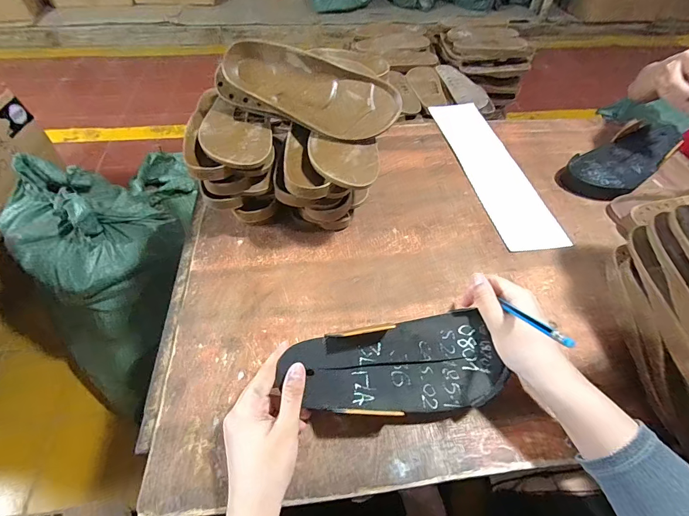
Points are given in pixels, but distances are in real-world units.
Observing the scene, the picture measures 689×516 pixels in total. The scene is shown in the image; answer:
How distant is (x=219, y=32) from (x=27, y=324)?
1.98 m

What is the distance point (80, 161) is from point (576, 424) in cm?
199.6

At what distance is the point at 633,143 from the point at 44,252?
119.4 cm

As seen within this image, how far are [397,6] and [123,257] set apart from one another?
8.276 feet

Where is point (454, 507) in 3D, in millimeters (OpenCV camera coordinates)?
(231, 524, 745)

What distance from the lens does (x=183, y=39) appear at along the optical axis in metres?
2.21

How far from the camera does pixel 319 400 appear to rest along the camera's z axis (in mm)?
350

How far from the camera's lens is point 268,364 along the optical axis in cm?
35.5

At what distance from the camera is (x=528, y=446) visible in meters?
0.36

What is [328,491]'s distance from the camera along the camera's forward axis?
33.6 centimetres

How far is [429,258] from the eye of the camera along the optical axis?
1.675 feet

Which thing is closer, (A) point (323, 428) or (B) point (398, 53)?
(A) point (323, 428)

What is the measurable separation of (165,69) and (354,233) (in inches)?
84.54

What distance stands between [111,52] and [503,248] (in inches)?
99.63

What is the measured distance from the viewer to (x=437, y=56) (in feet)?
4.16

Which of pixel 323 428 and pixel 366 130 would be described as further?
pixel 366 130

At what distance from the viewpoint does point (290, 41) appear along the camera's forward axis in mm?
2227

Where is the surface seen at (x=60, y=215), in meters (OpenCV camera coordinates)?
(-0.657, -0.098, 0.821)

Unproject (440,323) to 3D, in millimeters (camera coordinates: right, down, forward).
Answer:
(101, 70, 375)

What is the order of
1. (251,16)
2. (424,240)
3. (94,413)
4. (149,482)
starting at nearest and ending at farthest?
1. (149,482)
2. (424,240)
3. (94,413)
4. (251,16)

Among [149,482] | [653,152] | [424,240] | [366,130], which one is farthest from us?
[653,152]

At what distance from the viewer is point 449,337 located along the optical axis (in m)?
0.37
